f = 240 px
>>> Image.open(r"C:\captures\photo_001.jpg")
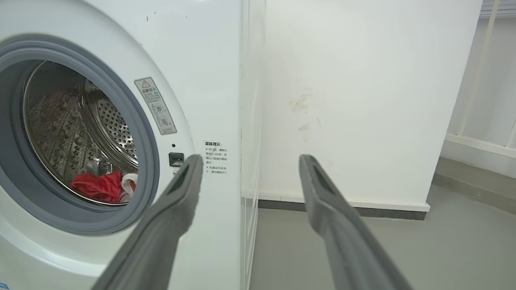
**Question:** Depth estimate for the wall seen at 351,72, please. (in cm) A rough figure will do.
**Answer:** It's 85 cm away.

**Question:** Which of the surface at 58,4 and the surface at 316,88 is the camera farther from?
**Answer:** The surface at 316,88, it's more distant.

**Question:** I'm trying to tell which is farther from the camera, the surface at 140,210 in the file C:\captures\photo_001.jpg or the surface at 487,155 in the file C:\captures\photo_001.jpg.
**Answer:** The surface at 487,155 in the file C:\captures\photo_001.jpg, it's more distant.

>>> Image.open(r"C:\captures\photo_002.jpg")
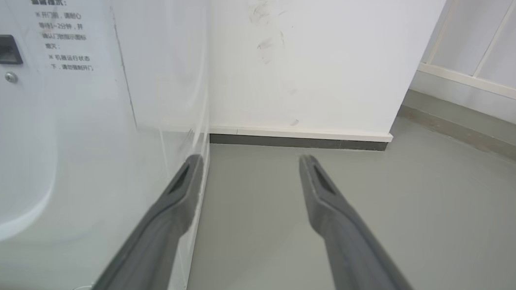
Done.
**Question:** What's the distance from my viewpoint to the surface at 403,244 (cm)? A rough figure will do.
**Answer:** About 62 cm from the camera.

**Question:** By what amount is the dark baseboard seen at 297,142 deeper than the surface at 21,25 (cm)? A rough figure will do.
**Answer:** by 78 cm

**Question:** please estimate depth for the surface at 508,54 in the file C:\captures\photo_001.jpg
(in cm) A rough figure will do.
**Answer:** The depth is 111 cm.

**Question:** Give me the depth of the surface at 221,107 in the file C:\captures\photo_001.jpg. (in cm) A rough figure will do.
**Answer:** 31 cm from the camera.

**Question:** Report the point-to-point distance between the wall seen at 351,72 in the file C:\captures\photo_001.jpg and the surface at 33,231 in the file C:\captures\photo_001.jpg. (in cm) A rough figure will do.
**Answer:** Approximately 97 cm.

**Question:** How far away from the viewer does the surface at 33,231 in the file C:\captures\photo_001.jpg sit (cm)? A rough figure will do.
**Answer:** 45 cm from the camera.

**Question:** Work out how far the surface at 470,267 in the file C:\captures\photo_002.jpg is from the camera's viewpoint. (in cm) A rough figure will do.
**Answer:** Depth: 57 cm.

